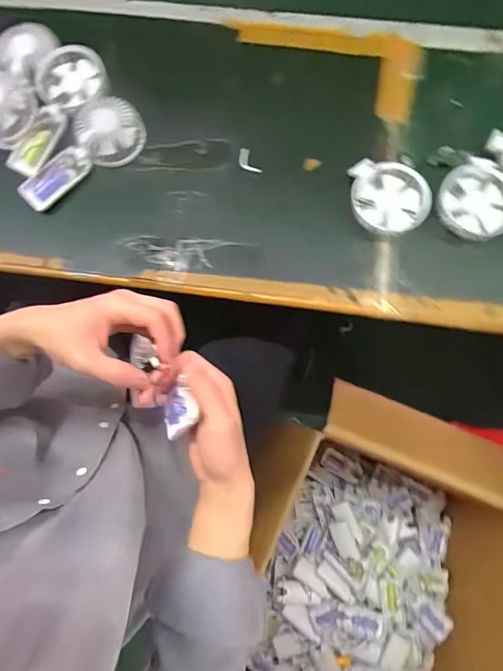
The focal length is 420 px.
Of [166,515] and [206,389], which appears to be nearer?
[206,389]

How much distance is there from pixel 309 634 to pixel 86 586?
724 millimetres

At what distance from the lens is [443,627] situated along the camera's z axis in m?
0.830

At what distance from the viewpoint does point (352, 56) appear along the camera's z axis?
59.2 centimetres

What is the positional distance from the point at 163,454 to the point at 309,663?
25.75 inches

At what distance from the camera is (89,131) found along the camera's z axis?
55.3cm

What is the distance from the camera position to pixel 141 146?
568 millimetres

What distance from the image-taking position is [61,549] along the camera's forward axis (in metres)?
0.331

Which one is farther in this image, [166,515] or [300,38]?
[300,38]

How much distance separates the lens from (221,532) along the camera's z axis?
1.237ft

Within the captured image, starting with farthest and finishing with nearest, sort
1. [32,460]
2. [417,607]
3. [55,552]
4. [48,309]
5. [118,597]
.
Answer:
[417,607] > [32,460] > [48,309] > [55,552] > [118,597]

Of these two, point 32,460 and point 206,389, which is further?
point 32,460

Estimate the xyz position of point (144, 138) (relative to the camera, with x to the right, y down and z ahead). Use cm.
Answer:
(-14.2, -26.2, 56.1)

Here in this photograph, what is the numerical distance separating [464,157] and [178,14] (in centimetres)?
45.0

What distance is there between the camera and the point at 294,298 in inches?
21.09

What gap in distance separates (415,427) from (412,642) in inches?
16.87

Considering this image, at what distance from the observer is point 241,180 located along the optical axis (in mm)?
569

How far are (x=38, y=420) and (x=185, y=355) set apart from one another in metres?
0.274

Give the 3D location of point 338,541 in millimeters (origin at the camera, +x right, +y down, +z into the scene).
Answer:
(182, 431, 883)

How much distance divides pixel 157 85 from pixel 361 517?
0.883 metres

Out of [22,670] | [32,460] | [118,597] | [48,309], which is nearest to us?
[22,670]

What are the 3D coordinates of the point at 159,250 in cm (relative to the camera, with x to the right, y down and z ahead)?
(-12.0, -11.0, 54.9)

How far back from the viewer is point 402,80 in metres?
0.603
